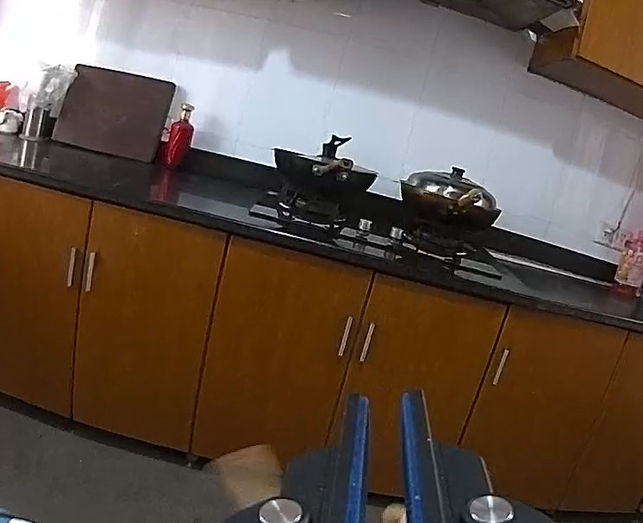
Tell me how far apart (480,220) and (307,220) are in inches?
20.20

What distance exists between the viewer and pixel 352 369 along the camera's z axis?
4.608 ft

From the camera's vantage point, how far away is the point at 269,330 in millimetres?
1379

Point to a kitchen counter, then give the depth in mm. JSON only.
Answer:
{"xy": [233, 206], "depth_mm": 1457}

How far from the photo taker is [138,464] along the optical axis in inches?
55.91

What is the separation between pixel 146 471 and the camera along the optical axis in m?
1.405

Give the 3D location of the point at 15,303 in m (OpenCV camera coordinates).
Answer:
(-0.894, 0.114, 1.362)

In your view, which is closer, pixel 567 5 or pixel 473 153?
pixel 567 5

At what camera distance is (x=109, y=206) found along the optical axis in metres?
1.303

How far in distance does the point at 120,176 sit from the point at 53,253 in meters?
0.305

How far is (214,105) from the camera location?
1.808m

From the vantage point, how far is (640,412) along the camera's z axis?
144.5cm

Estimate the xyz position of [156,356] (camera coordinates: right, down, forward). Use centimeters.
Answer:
(-45.7, 25.6, 139.7)

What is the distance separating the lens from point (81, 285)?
1349 mm

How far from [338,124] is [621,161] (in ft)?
3.679

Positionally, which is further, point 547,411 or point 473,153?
point 473,153

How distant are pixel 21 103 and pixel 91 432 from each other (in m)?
1.192
